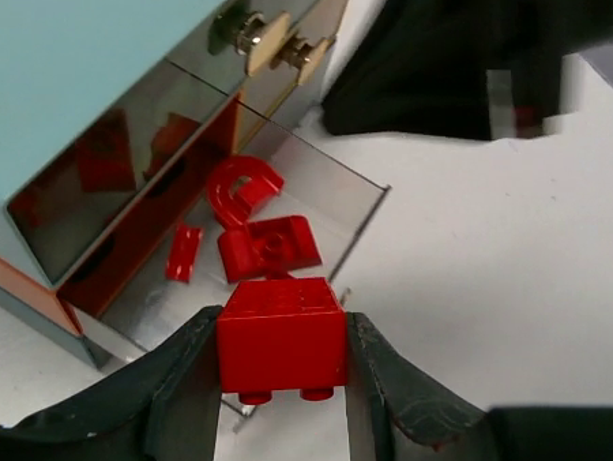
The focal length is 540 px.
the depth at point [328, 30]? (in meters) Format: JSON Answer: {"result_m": 0.444}
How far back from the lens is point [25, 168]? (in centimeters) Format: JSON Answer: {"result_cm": 18.6}
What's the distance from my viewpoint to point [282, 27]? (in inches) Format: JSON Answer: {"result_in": 11.7}
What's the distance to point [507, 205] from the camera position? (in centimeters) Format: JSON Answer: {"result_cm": 52.8}
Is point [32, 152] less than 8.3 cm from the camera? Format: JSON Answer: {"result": false}
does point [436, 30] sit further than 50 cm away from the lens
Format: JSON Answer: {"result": false}
